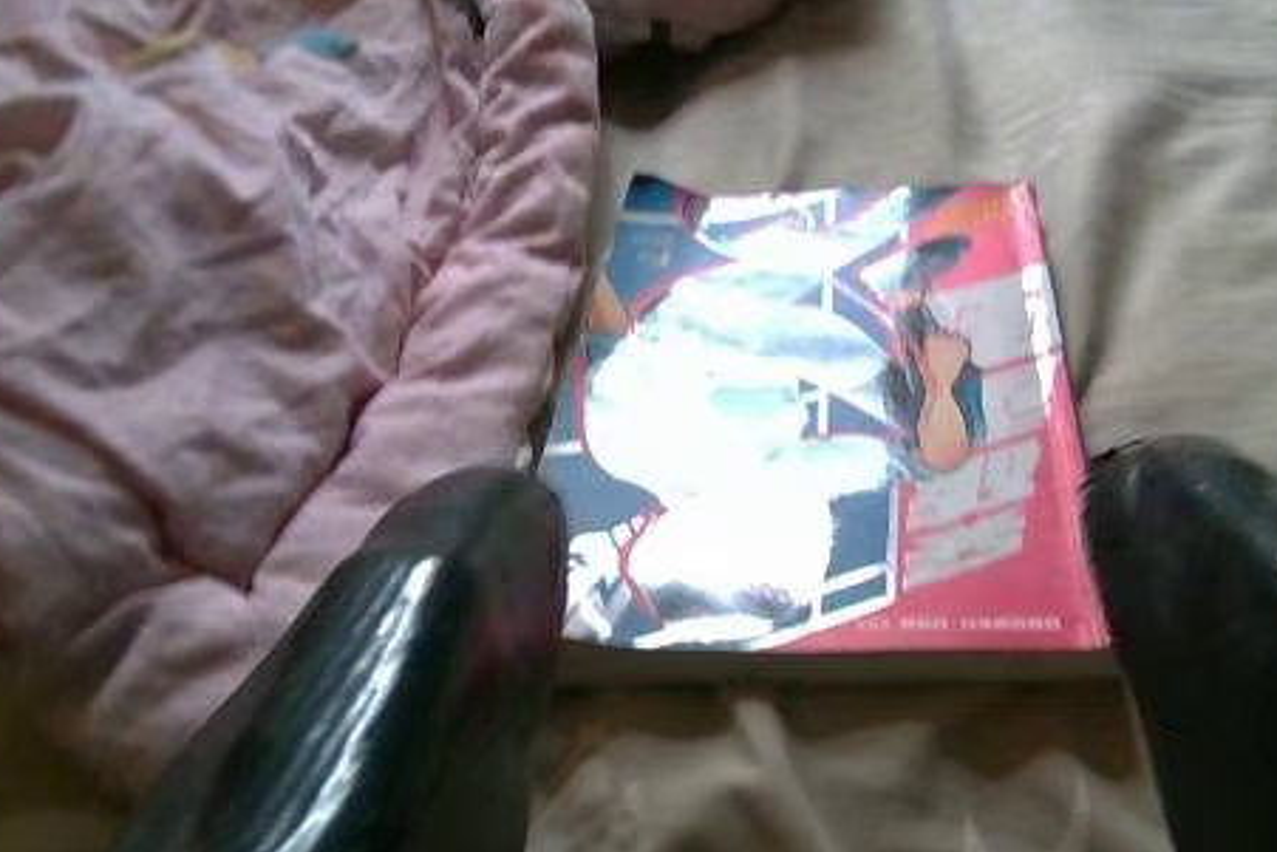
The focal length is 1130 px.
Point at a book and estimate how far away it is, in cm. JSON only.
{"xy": [819, 394], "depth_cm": 33.0}
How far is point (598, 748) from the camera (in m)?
0.265
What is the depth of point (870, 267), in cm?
37.7
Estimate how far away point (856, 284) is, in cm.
37.1
